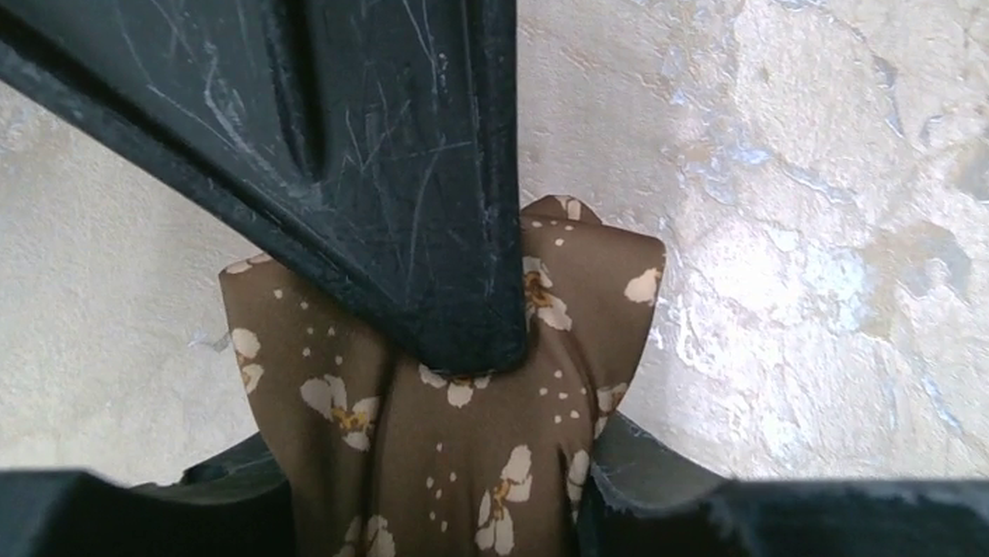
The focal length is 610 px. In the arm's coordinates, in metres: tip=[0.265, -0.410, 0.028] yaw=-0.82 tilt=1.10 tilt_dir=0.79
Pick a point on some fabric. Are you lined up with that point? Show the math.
Fabric: pixel (434, 465)
Going straight down, the gripper lands at: (471, 353)
Gap right in the picture ≈ 0.004 m
Gap up in the picture ≈ -0.021 m
Picture right, in the arm's axes = (cos(yaw), sin(yaw)) = (cos(-0.82), sin(-0.82)) = (0.682, -0.731)
Picture up, in the arm's axes = (-sin(yaw), cos(yaw)) = (0.731, 0.682)
Move = gap right × picture right + gap up × picture up = 0.004 × (0.682, -0.731) + (-0.021) × (0.731, 0.682) = (-0.013, -0.017) m
Goal = tip + move = (0.265, -0.410) + (-0.013, -0.017) = (0.252, -0.427) m
Distance to move = √((-0.013)² + (-0.017)²) = 0.021 m
Lined up (within 0.02 m)? 0.021 ≥ 0.02, so no
